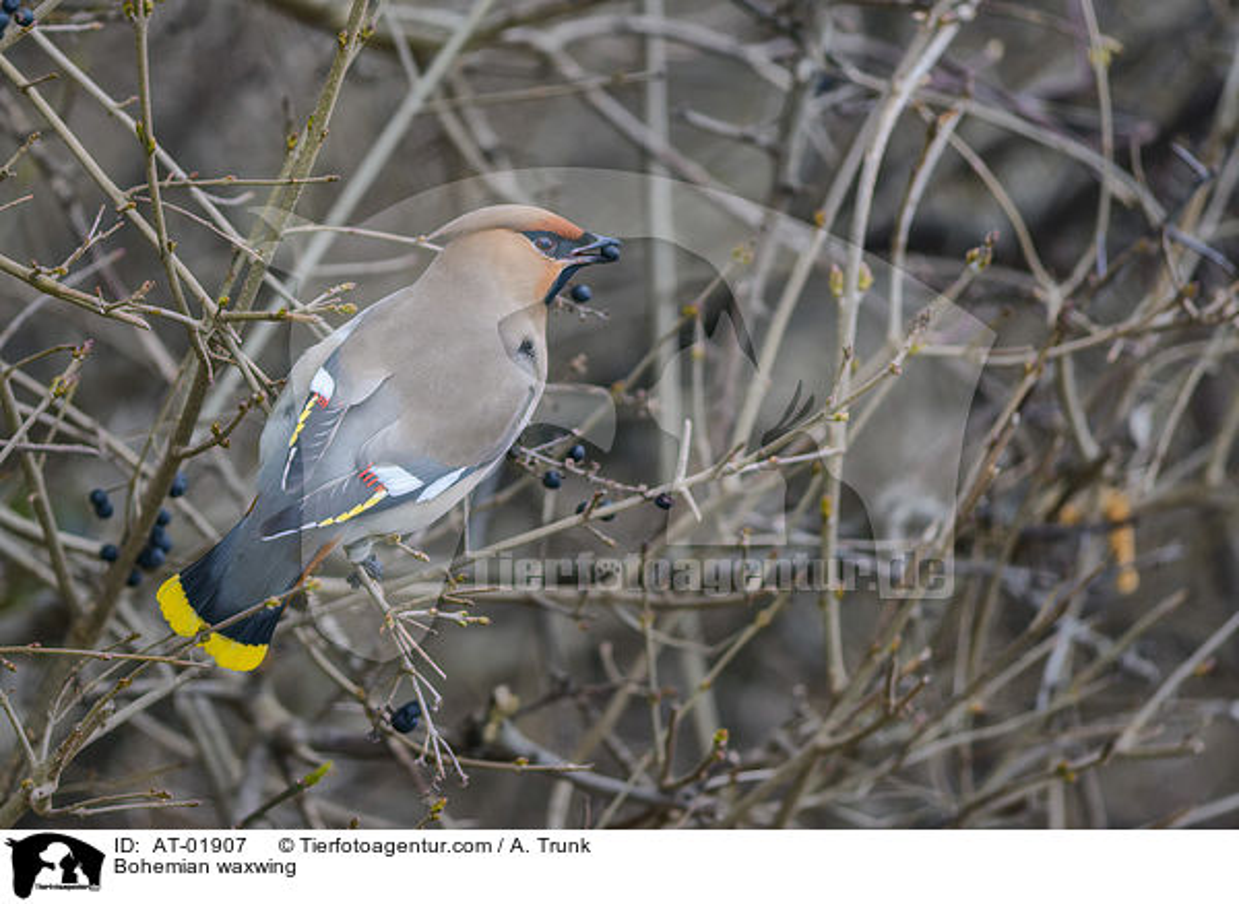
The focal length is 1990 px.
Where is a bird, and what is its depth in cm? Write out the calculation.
Pixel: (389, 420)
Edges: (199, 642), (566, 221)
Apparent span = √((566 − 199)² + (642 − 221)²) = 559 px
Real span ≈ 16.5 cm
Depth = focal length × real span / apparent span = 1990 × 16.5 / 559 = 58.7 cm
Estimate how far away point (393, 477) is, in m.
0.577
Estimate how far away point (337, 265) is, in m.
0.659
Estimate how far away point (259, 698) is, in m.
0.769
